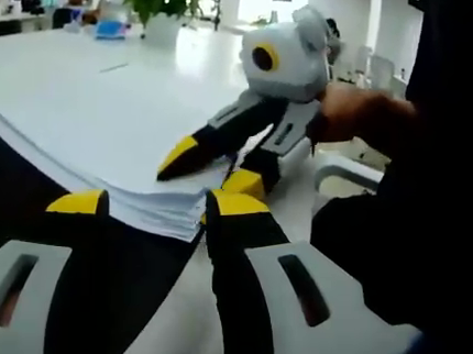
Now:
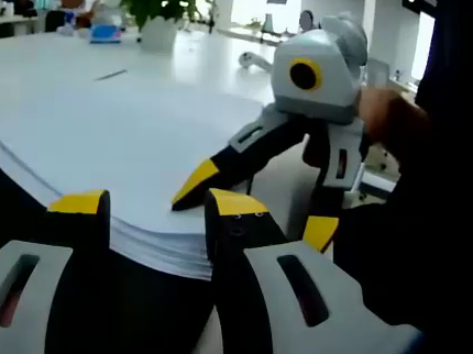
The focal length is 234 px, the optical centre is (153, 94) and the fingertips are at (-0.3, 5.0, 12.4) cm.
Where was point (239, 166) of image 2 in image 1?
[216, 141]
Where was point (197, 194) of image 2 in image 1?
[179, 164]
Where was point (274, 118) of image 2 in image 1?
[248, 100]
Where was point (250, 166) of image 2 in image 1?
[228, 144]
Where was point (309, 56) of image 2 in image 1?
[267, 41]
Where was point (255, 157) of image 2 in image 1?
[232, 135]
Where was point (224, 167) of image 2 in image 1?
[203, 142]
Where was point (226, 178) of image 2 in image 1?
[204, 151]
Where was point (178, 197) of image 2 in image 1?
[162, 168]
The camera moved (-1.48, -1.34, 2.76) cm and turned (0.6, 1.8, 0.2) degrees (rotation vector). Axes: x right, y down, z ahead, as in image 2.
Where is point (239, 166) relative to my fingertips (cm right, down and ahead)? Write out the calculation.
Match in image 1: (216, 141)
Lens distortion: too large to triangulate
Estimated depth ≈ 17.5 cm
Right of the camera ≈ 7.0 cm
Down from the camera ≈ 5.8 cm
From the fingertips = (right, down, depth) − fingertips = (7.0, 5.8, 17.5) − (-0.3, 5.0, 12.4) = (7.3, 0.8, 5.1) cm
Between the fingers? no
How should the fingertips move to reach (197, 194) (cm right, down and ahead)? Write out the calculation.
Match in image 1: (179, 164)
Lens distortion: too large to triangulate
Estimated depth ≈ 17.3 cm
Right of the camera ≈ 3.5 cm
Down from the camera ≈ 7.9 cm
From the fingertips = (right, down, depth) − fingertips = (3.5, 7.9, 17.3) − (-0.3, 5.0, 12.4) = (3.8, 2.9, 4.9) cm
Between the fingers? no
